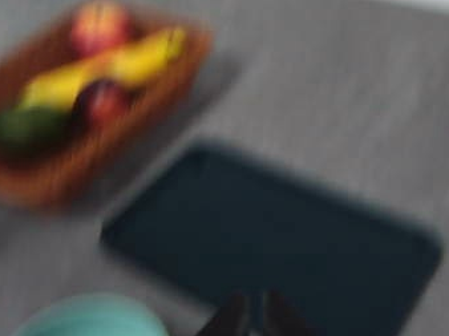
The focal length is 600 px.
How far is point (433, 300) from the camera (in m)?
0.48
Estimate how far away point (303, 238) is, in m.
0.53
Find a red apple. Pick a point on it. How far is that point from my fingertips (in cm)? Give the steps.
Where the fingertips would meet: pixel (257, 310), depth ~ 12.3 cm
Red apple: pixel (101, 28), depth ~ 68.7 cm
Forward = object depth - fingertip depth = 68.7 - 12.3 = 56.4 cm
Right of the fingertips ~ -17.3 cm
Down from the fingertips ~ -18.8 cm
Straight-line distance = sqrt(forward**2 + right**2 + down**2) = sqrt(56.4**2 + (-17.3)**2 + (-18.8)**2) = 61.9 cm
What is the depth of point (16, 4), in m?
0.87
